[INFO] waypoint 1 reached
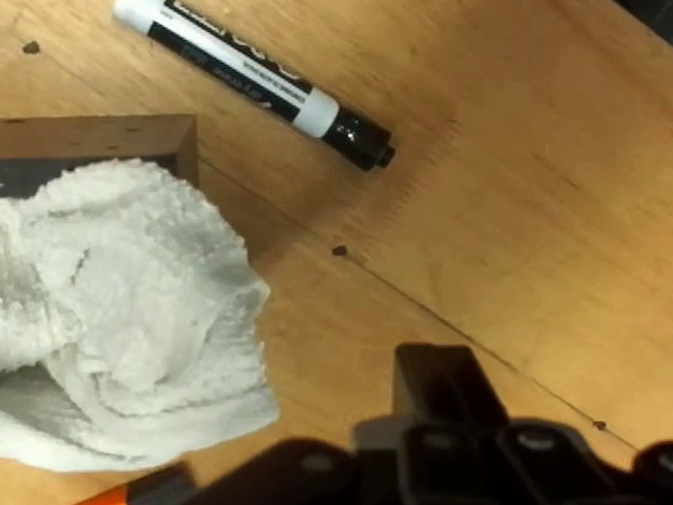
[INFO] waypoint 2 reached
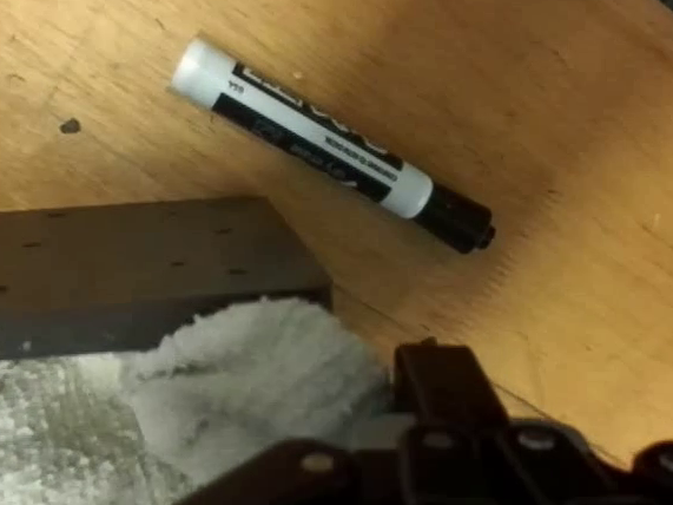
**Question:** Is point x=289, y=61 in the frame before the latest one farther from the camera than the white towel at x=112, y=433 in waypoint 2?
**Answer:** Yes

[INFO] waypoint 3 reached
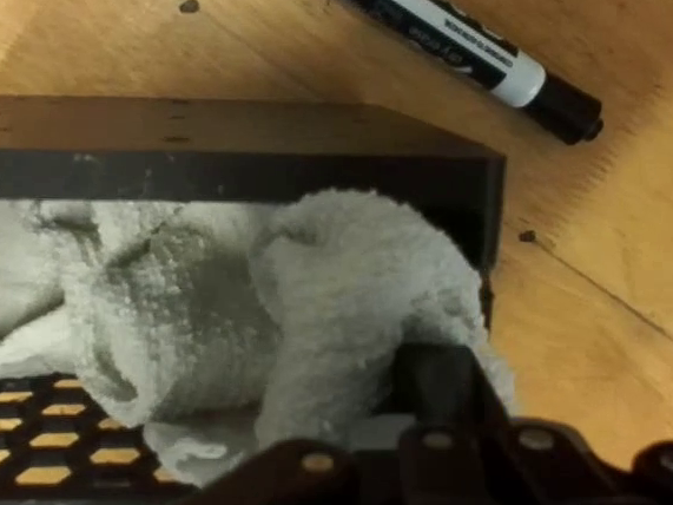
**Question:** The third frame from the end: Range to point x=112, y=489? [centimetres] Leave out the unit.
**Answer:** 37.3

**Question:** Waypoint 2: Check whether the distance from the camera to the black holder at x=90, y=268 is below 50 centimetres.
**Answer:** Yes

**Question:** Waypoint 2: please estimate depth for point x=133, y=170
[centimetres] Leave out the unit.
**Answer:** 28.7

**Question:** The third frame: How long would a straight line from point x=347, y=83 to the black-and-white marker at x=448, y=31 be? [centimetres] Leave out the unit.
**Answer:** 3.9

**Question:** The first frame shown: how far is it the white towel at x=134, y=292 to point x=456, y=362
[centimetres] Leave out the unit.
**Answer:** 8.2

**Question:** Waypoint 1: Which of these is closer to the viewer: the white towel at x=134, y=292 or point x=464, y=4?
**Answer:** white towel at x=134, y=292

